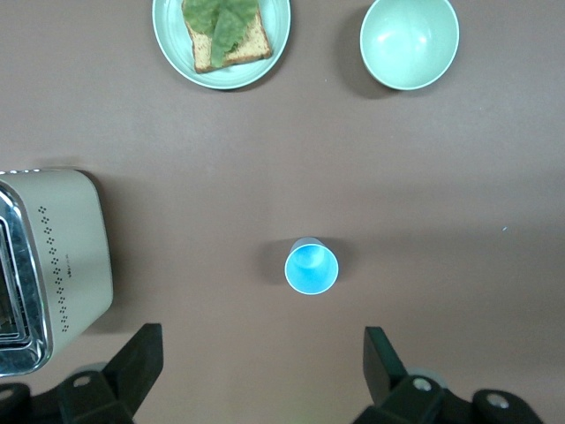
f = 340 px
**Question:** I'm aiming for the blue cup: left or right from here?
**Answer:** Right.

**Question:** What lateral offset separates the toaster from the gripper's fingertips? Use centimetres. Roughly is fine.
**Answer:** Left by 28cm.

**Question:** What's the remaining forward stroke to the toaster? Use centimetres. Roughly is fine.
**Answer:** 26cm.

